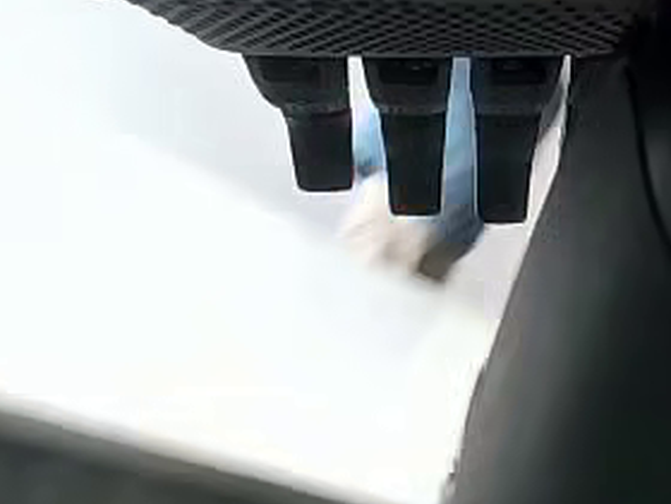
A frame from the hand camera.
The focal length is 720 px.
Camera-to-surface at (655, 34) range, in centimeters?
6.4 centimetres
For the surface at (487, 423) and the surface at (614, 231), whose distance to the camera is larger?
the surface at (487, 423)
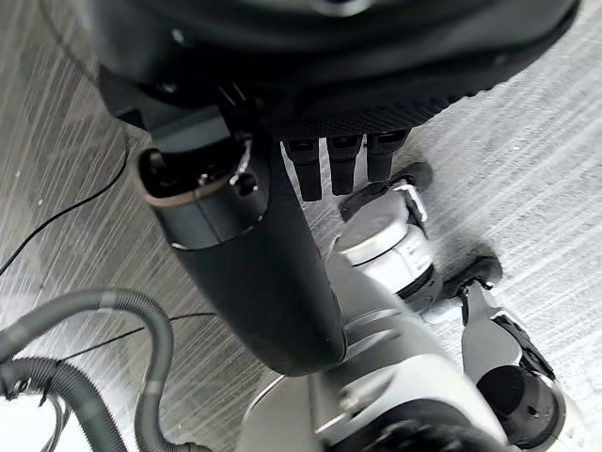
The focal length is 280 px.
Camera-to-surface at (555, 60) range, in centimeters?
45.1 centimetres
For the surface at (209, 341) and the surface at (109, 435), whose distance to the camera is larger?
the surface at (209, 341)
